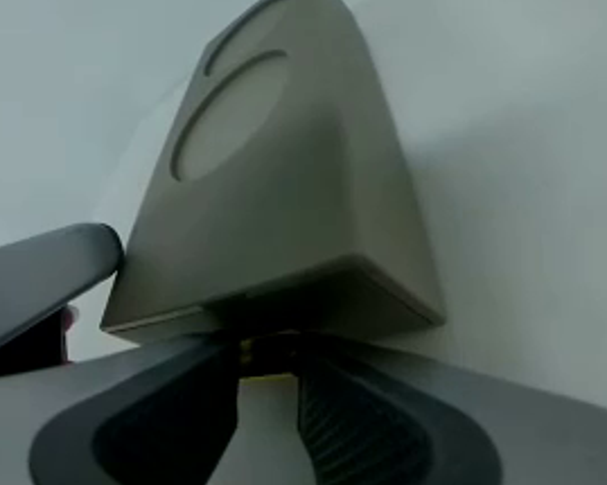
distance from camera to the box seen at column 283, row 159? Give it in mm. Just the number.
116
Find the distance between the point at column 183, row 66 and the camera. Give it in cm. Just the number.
49.1
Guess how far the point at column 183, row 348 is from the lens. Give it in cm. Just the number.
9.8
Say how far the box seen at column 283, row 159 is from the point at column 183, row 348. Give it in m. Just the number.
0.070
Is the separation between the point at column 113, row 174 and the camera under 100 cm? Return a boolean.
true
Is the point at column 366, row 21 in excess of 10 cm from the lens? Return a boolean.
true
